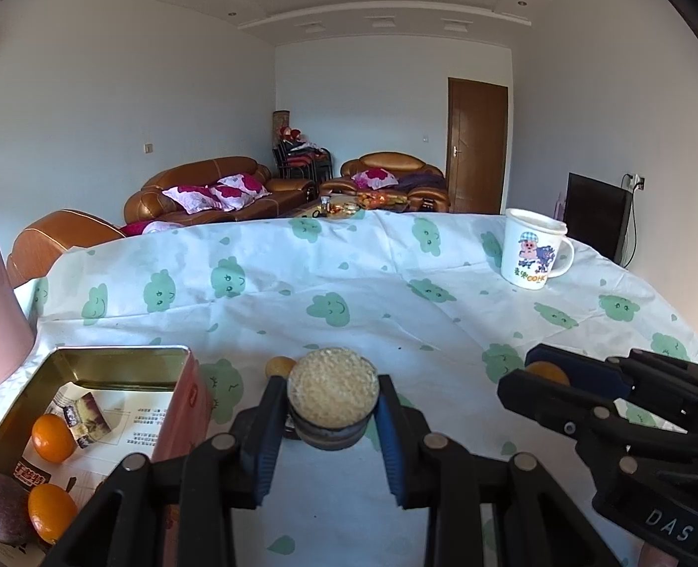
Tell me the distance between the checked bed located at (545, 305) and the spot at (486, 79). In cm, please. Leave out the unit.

No checked bed in this image

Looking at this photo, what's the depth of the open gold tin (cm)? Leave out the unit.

17.7

